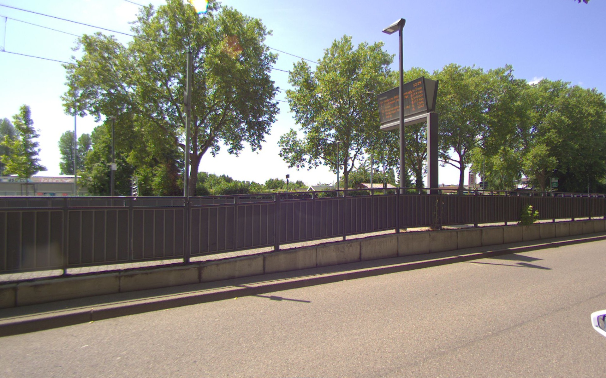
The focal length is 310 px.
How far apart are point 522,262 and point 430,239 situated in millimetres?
1759

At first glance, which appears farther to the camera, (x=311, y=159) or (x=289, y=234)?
(x=311, y=159)

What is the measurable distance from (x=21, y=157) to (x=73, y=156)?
3.32m

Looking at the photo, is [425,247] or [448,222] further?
[448,222]

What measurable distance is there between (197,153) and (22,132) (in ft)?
44.5

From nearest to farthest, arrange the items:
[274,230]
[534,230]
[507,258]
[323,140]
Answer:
[274,230], [507,258], [534,230], [323,140]

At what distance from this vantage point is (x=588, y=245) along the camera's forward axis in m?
8.28

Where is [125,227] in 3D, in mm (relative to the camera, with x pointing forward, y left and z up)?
(4131, 2386, -466)

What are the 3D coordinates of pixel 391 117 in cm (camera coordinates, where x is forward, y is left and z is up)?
(862, -240, 198)

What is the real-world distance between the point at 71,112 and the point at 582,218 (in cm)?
3147

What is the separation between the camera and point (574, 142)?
53.1 m

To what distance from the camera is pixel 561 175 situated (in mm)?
62226

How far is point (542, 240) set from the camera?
8.63 m

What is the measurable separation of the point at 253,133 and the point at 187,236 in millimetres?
28454

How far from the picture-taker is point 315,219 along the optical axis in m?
5.66

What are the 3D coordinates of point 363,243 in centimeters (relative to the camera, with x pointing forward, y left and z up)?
(603, -112, -97)

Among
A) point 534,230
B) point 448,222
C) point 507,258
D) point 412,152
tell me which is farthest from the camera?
point 412,152

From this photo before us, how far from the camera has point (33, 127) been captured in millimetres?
26312

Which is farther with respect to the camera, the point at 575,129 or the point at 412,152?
the point at 575,129

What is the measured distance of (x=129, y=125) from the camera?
76.7 ft

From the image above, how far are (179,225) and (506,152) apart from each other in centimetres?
6341

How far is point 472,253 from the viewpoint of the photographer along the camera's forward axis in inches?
274

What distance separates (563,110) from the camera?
53.4 m
